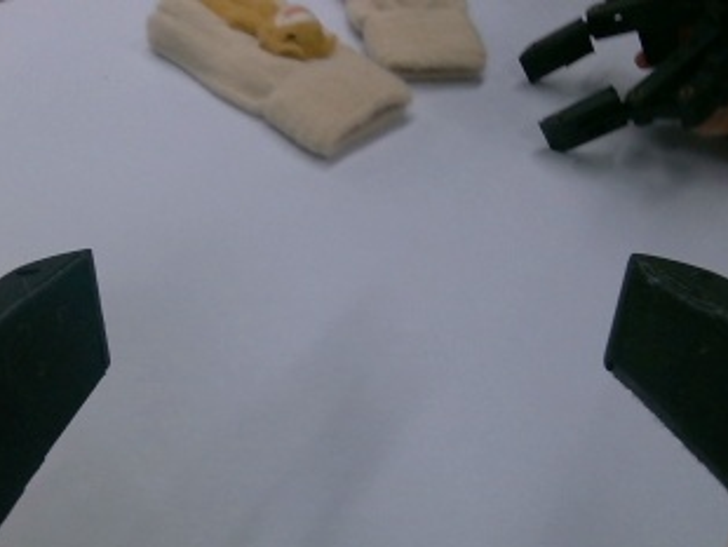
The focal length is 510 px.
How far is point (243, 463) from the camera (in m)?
0.179
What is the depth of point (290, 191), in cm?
26.3
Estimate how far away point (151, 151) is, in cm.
27.4
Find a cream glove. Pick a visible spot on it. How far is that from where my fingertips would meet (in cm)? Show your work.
Where the fingertips would meet: at (369, 291), depth ≈ 11.2 cm
Cream glove: at (421, 41), depth ≈ 32.4 cm
Forward = object depth - fingertip depth = 32.4 - 11.2 = 21.2 cm
Right of the fingertips ≈ 5.2 cm
Down from the fingertips ≈ -15.6 cm
Straight-line distance = sqrt(forward^2 + right^2 + down^2) = sqrt(21.2^2 + 5.2^2 + (-15.6)^2) = 26.8 cm
